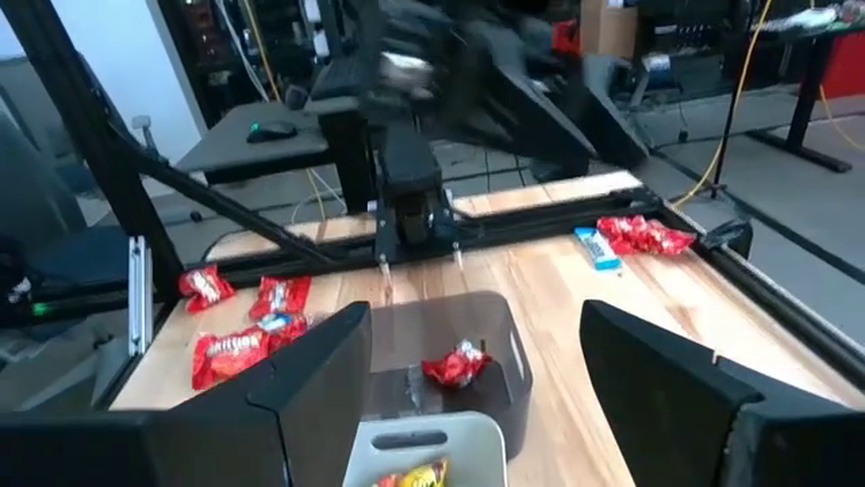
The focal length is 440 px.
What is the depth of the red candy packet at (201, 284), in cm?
62.5
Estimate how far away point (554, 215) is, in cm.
69.1
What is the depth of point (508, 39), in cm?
21.2
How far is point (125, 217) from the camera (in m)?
0.56
